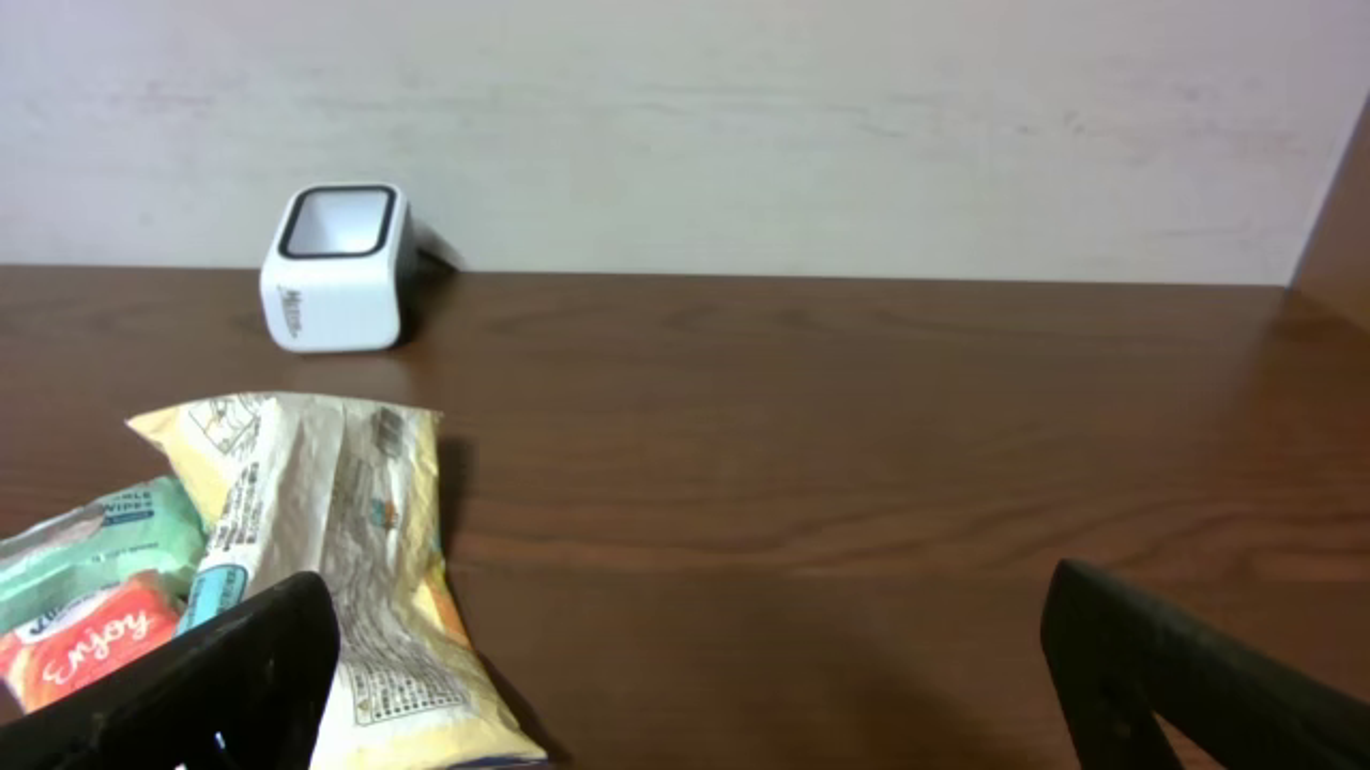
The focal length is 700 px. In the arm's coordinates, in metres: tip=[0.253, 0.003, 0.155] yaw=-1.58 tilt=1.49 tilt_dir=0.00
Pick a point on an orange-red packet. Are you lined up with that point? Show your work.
Orange-red packet: pixel (116, 623)
Where the gripper would land if lowered straight down: below the image
Error right in the image ≈ -0.194 m
Error up in the image ≈ 0.097 m
Image right, in the arm's axes = (cos(yaw), sin(yaw)) = (cos(-1.58), sin(-1.58)) = (-0.009, -1.000)
Image up, in the arm's axes = (-sin(yaw), cos(yaw)) = (1.000, -0.009)
Move = error right × image right + error up × image up = -0.194 × (-0.009, -1.000) + 0.097 × (1.000, -0.009) = (0.099, 0.193) m
Goal = tip + move = (0.253, 0.003) + (0.099, 0.193) = (0.352, 0.196) m
Length of the move = √(0.099² + 0.193²) = 0.217 m
Lined up (within 0.02 m)? 0.217 ≥ 0.02, so no
